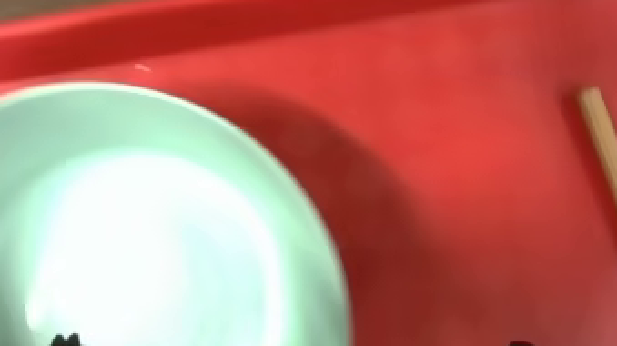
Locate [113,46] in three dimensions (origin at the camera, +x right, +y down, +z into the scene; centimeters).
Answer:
(-5.9, -3.8, 17.8)

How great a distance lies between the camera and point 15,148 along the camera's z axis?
5.83 inches

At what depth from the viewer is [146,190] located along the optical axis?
0.177m

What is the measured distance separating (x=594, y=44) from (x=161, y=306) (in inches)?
6.38

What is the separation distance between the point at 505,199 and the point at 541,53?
0.049 m

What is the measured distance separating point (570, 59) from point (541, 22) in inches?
0.60

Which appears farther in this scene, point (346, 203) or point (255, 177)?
point (346, 203)

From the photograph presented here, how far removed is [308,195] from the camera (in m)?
0.186

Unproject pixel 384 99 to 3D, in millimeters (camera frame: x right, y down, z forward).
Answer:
(24, -23, 188)

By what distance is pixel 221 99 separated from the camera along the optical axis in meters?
0.185

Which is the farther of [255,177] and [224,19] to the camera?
[224,19]

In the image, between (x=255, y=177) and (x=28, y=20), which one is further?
(x=28, y=20)

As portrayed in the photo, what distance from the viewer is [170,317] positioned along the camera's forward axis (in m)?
0.180

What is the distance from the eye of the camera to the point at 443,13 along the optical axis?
0.190 m

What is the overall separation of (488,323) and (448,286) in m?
0.017

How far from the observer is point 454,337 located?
0.187 m

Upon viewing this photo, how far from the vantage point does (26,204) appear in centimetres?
16.7

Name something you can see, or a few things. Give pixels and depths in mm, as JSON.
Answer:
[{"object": "red tray", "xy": [445, 111], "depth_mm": 189}, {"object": "pale green bowl", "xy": [82, 295], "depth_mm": 177}]
